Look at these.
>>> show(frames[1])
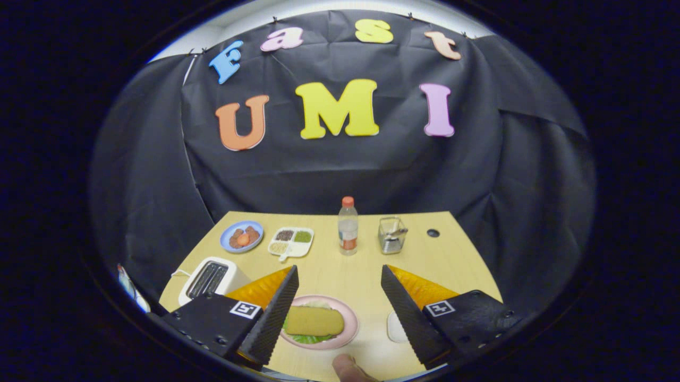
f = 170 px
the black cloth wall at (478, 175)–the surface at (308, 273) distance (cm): 97
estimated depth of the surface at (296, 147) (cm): 74
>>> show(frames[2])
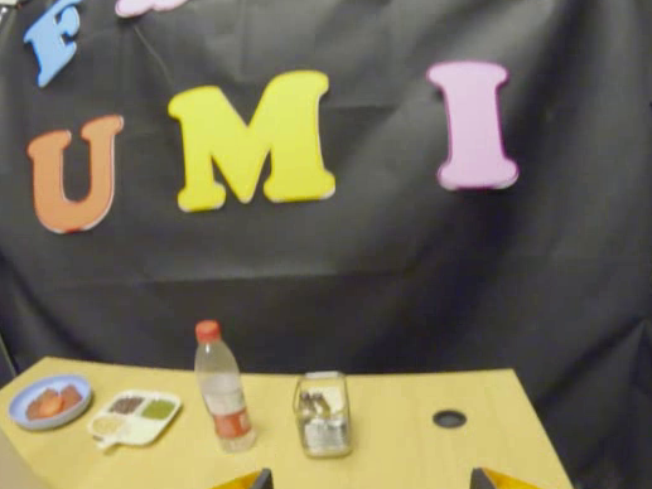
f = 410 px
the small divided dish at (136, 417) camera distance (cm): 59
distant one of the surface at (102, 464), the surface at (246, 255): surface at (246, 255)
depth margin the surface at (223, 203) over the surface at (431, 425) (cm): 30
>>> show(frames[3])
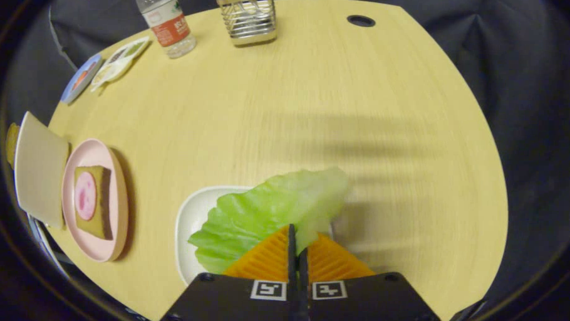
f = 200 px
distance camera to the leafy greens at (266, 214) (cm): 16
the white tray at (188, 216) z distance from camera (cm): 17
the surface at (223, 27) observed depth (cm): 31
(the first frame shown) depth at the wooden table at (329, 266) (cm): 50
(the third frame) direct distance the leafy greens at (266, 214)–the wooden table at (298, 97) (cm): 15
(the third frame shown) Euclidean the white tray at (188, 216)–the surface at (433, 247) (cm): 23
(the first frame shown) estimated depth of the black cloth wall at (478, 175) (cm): 73
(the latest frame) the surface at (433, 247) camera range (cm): 13
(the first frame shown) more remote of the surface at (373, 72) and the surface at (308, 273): surface at (373, 72)
